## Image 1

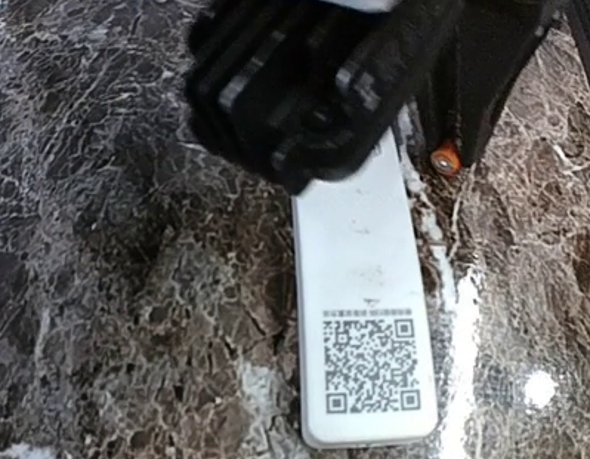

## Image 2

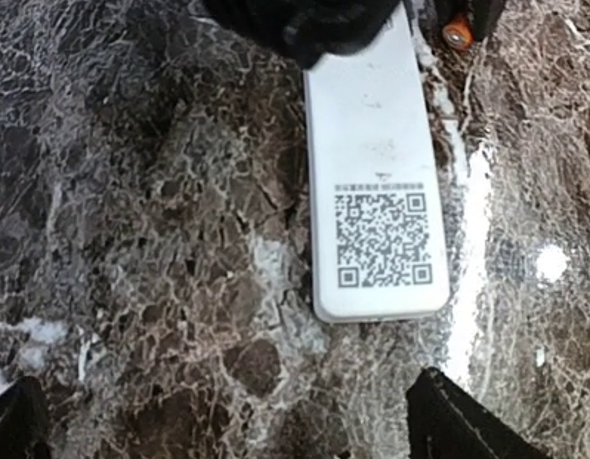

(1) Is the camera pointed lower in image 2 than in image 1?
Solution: yes
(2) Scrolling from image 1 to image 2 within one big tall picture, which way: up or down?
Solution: down
